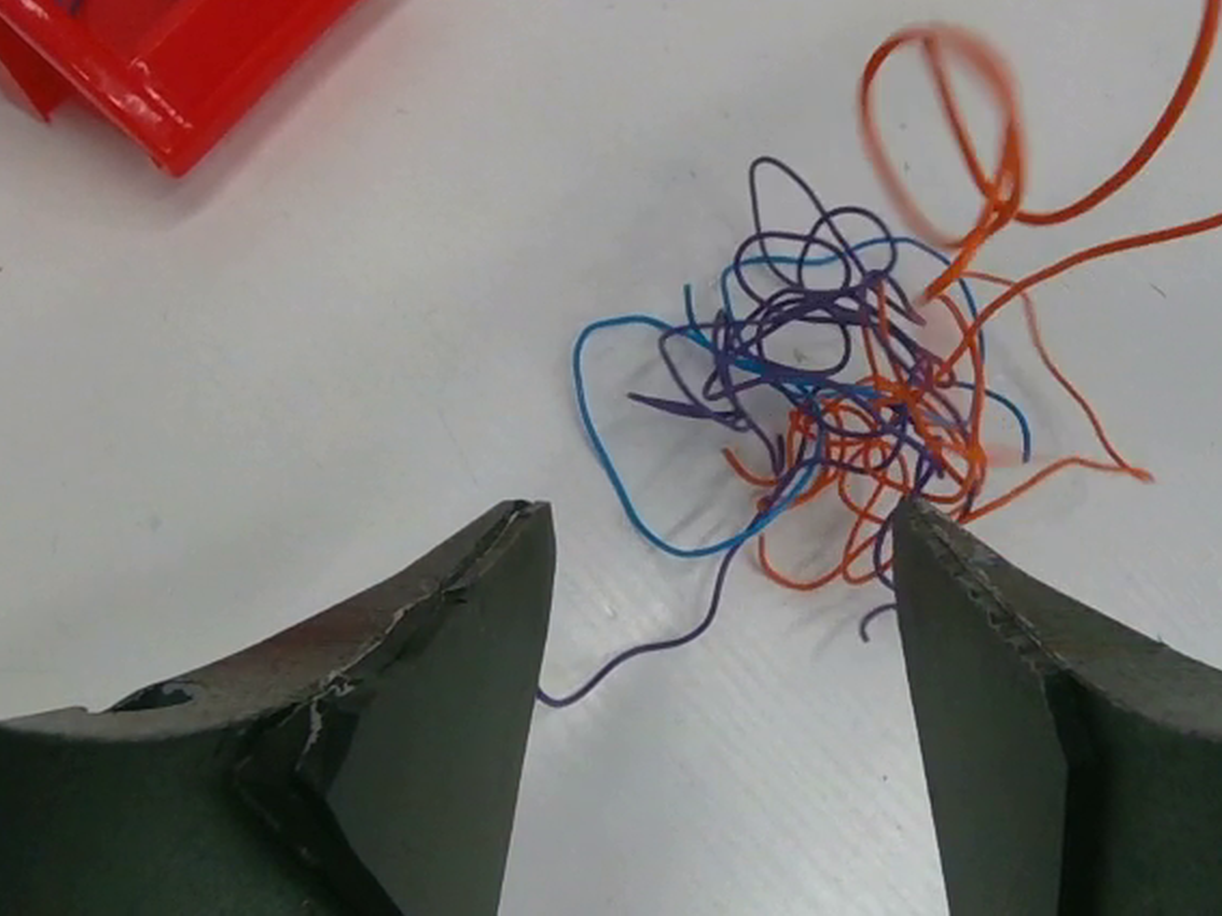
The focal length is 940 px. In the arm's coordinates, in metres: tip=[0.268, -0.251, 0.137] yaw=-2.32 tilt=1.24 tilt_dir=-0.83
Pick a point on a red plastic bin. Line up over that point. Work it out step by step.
Red plastic bin: at (169, 54)
Spot straight below the gripper: (609, 626)
Offset right in the picture ≈ -0.125 m
Offset up in the picture ≈ 0.133 m
Picture right, in the arm's axes = (cos(yaw), sin(yaw)) = (cos(-2.32), sin(-2.32)) = (-0.681, -0.732)
Picture up, in the arm's axes = (-sin(yaw), cos(yaw)) = (0.732, -0.681)
Move = offset right × picture right + offset up × picture up = -0.125 × (-0.681, -0.732) + 0.133 × (0.732, -0.681) = (0.182, 0.001) m
New position = tip + move = (0.268, -0.251) + (0.182, 0.001) = (0.450, -0.250) m
Length of the move = √(0.182² + 0.001²) = 0.182 m
Lined up before moving (within 0.02 m)? 0.182 ≥ 0.02, so no
